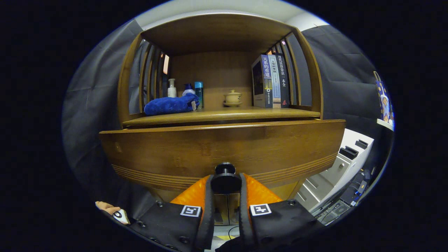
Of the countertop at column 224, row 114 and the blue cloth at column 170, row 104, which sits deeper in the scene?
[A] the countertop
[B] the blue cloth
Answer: [B] the blue cloth
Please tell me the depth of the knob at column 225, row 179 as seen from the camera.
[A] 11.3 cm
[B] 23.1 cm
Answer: [A] 11.3 cm
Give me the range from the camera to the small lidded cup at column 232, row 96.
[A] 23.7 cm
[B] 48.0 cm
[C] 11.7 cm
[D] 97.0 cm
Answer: [B] 48.0 cm
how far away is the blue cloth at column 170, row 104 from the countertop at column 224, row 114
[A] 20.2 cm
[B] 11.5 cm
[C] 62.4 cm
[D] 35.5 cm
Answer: [A] 20.2 cm
